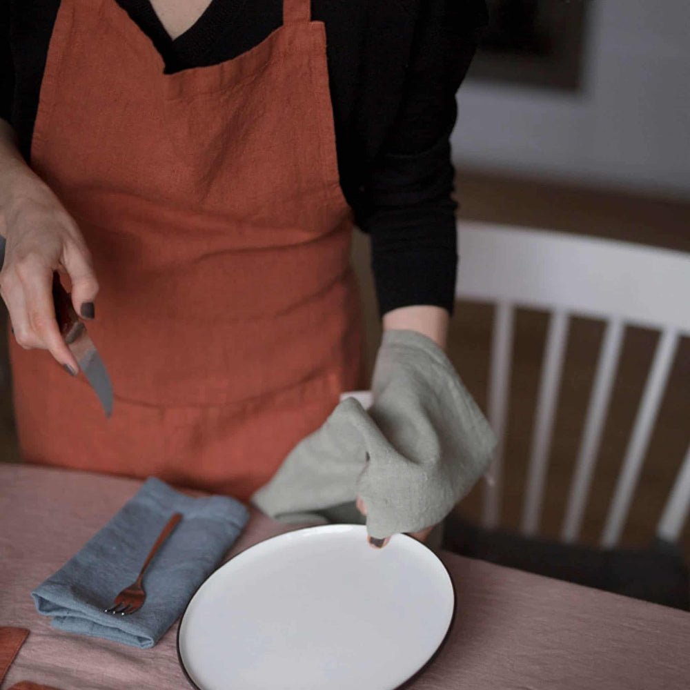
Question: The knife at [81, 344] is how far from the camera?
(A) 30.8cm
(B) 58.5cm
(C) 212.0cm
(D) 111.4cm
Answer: D

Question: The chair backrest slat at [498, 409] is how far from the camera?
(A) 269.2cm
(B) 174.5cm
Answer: B

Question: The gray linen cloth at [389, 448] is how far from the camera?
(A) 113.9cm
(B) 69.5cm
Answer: A

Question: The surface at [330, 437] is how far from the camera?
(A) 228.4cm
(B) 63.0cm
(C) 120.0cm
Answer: C

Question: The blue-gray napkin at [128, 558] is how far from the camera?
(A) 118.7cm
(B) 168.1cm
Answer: A

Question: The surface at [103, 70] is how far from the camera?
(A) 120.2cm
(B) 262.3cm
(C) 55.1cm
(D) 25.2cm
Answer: A

